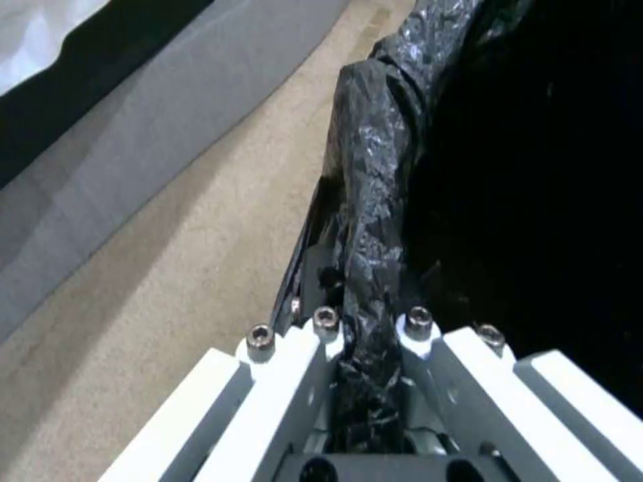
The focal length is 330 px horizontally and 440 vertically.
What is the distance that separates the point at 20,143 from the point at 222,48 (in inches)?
13.54

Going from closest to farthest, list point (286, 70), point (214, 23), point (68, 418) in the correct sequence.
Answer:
1. point (68, 418)
2. point (214, 23)
3. point (286, 70)

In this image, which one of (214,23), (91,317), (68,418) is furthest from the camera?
(214,23)

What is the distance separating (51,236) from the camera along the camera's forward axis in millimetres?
474

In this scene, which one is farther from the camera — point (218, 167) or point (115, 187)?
point (218, 167)

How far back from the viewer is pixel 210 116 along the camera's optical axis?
2.106 ft

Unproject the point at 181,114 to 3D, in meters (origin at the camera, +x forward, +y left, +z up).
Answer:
(0.586, 0.254, 0.169)

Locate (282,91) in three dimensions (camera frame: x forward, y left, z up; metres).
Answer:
(0.766, 0.091, 0.262)

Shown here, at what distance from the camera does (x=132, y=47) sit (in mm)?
460

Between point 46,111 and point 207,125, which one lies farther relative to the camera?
point 207,125

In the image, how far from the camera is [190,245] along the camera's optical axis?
1.829 feet

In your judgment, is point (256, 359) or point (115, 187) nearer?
point (256, 359)

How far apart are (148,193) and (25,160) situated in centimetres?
21.6

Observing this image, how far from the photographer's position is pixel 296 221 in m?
0.579

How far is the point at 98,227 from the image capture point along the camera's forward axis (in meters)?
0.534

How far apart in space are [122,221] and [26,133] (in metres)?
0.216

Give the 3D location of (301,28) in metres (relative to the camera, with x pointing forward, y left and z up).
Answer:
(0.768, 0.048, 0.374)

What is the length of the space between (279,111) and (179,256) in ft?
1.096

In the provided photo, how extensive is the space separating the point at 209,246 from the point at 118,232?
0.554 ft

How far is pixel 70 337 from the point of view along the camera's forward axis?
1.561ft

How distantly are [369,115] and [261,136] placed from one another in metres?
0.601

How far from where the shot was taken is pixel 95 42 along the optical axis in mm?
397

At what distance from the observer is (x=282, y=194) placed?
61.1 cm
